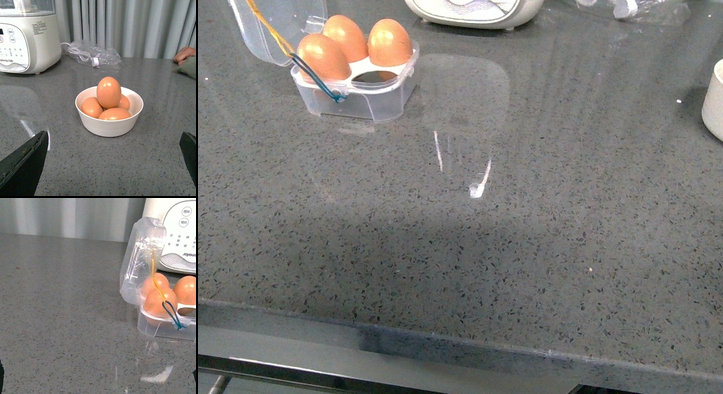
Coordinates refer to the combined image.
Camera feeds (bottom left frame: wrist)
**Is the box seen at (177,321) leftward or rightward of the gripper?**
It's right for the box seen at (177,321).

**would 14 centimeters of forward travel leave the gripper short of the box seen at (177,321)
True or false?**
True.

